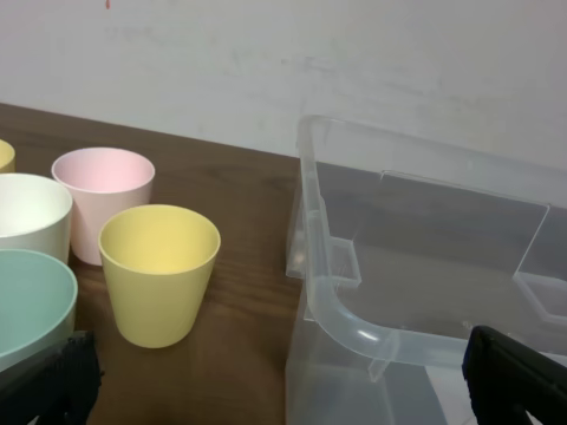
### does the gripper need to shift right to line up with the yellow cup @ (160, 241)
no

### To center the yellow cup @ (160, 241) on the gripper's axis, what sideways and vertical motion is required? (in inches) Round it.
Shift 3 in to the left and 3 in down.

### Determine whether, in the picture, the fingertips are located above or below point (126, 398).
The fingertips appear above point (126, 398) in the picture.

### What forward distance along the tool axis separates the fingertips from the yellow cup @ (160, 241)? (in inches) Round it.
Still 7 in.

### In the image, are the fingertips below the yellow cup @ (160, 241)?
Yes.

